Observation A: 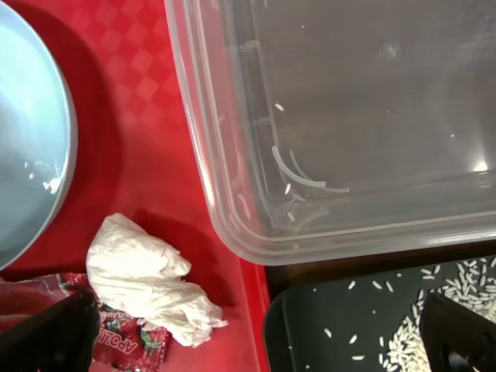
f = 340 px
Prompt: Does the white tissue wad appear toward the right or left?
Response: Left.

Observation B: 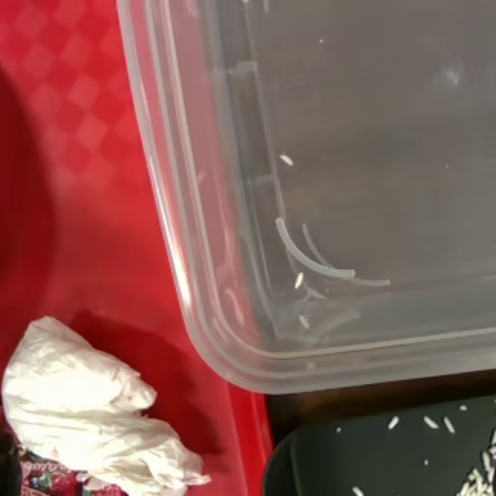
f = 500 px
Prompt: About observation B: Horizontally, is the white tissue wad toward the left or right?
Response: Left.

